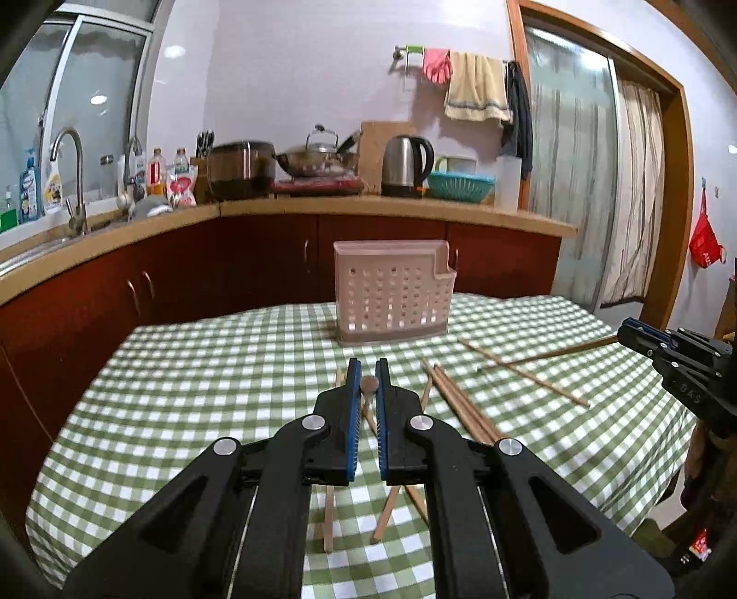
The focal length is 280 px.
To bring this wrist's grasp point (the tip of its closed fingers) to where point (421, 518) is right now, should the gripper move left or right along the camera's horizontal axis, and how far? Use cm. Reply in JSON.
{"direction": "right", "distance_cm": 4.3}

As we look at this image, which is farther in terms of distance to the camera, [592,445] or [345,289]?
[345,289]

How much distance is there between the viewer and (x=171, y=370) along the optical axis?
329 millimetres

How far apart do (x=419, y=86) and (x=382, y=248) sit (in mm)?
1112

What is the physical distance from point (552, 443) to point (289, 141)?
4.896ft

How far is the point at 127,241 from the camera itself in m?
0.46

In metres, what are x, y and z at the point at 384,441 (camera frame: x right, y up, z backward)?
(0.005, -0.042, -0.077)

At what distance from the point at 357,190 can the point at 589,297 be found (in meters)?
1.64

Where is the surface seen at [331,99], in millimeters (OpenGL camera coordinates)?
(-182, 960, -1123)

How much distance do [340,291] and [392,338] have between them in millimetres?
112

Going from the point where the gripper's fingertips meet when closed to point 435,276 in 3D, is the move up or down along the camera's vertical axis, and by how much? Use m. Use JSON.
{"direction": "up", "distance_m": 0.066}

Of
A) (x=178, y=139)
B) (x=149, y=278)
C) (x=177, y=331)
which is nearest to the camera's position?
(x=177, y=331)

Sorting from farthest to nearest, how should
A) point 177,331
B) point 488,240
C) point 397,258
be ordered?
point 488,240, point 177,331, point 397,258

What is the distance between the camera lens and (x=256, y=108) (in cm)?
117.0

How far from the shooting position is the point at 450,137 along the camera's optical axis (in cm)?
112.1

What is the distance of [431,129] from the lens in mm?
1124

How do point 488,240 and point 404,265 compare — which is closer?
point 404,265

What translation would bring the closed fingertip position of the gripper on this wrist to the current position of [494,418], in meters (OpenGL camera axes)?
(0.145, -0.104, -0.153)

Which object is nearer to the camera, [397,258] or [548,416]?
[548,416]

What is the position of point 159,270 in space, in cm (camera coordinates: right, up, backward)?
(-54.6, 7.1, -59.2)

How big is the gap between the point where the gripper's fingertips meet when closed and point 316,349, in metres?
0.30

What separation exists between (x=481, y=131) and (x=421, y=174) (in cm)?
53.4

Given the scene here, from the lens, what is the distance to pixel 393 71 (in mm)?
1029

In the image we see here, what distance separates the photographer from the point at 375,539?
6.29 inches

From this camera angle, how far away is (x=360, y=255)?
0.37 m

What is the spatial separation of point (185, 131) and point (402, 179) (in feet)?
4.07

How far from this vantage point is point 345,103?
112.5 centimetres
